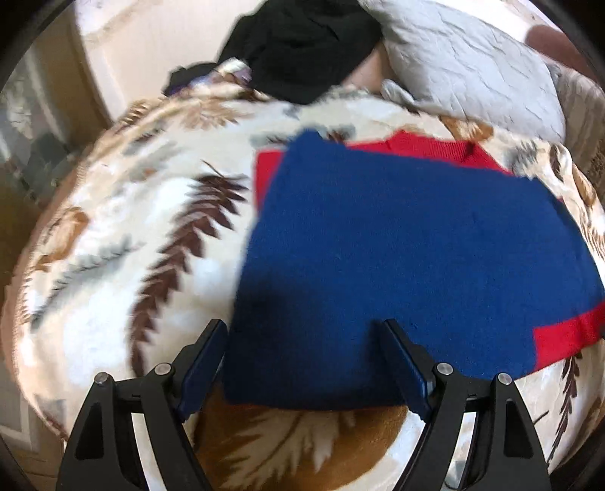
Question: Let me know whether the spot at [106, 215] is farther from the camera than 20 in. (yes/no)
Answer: No

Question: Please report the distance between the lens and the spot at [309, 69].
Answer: I'd say 13.8 in.

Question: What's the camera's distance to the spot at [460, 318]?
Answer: The spot at [460, 318] sits about 4.4 in away.

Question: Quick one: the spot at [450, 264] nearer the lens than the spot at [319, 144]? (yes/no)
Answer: Yes

